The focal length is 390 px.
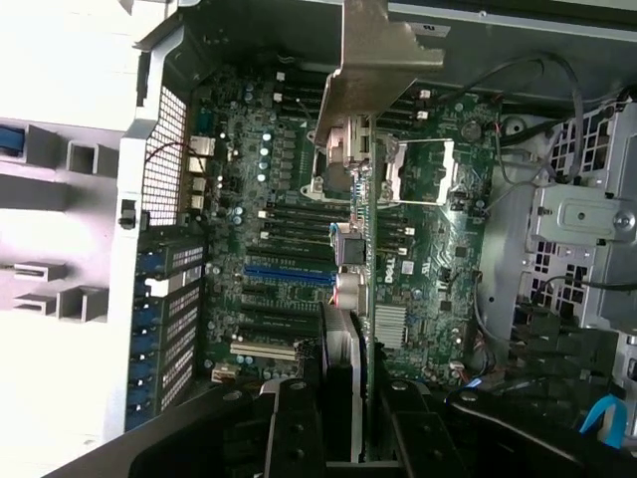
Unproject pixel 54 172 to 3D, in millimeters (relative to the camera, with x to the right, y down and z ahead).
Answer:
(-283, -77, 417)

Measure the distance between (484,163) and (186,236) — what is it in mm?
305

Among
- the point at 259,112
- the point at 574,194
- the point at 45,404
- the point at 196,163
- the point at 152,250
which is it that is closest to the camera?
the point at 152,250

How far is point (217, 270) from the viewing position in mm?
410

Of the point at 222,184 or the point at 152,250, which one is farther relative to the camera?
the point at 222,184

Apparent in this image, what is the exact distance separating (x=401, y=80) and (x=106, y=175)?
0.387m

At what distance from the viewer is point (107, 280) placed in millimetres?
426

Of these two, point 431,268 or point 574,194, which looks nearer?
point 574,194

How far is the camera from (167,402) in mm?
337

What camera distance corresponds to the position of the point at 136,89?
0.266 meters

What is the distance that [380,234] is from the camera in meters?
0.406

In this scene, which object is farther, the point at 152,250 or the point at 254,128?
the point at 254,128

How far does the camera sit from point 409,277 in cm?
41.0

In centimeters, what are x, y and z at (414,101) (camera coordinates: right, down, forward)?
(9.7, -14.4, 39.2)

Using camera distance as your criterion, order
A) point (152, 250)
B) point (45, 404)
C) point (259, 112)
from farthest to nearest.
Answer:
1. point (45, 404)
2. point (259, 112)
3. point (152, 250)

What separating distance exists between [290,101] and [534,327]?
0.313m

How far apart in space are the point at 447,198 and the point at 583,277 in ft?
0.448

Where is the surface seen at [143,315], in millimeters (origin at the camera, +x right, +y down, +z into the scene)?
(-131, 54, 295)

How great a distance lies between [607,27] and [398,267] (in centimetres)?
25.1

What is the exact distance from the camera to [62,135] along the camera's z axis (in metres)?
0.416

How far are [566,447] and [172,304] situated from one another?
0.300m

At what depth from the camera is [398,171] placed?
1.288 feet

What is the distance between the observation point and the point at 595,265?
333mm
